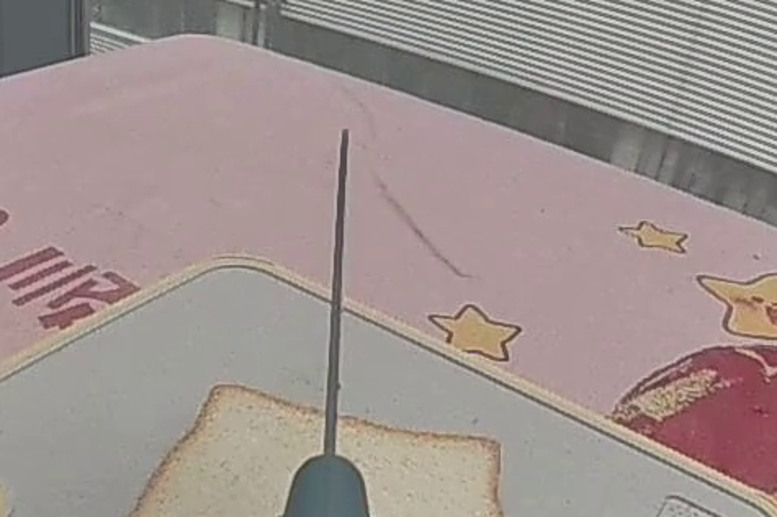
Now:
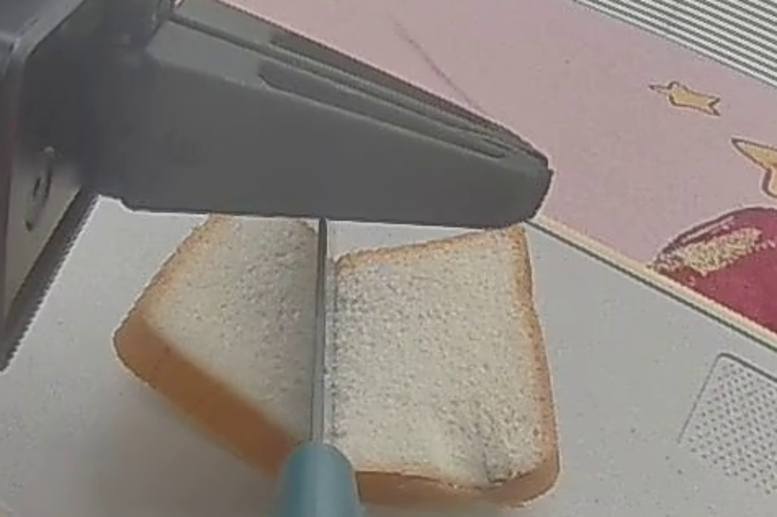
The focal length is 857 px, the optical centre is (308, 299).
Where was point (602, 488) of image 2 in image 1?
out of view
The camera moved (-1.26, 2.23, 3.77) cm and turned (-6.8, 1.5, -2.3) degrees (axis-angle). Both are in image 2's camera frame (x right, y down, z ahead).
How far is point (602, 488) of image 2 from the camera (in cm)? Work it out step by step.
Same point in image 1: out of view, so can't triangulate
Estimated depth ≈ 19.6 cm
